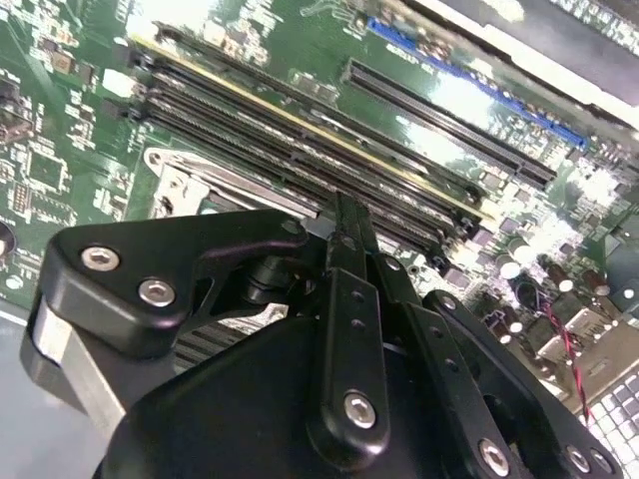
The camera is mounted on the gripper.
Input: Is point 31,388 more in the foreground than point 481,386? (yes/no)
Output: No.
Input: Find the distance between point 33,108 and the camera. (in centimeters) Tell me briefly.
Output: Approximately 16.7 cm.
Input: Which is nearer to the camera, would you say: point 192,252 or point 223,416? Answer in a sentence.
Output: Point 223,416 is closer.
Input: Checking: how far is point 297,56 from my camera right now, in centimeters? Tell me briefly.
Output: Approximately 14.9 cm.
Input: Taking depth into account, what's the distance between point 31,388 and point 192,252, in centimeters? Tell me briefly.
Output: About 17.1 cm, straight-line.
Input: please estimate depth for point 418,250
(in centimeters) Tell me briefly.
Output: Approximately 17.7 cm.
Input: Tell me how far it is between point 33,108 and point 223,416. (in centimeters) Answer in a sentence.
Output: The distance is about 17.2 cm.
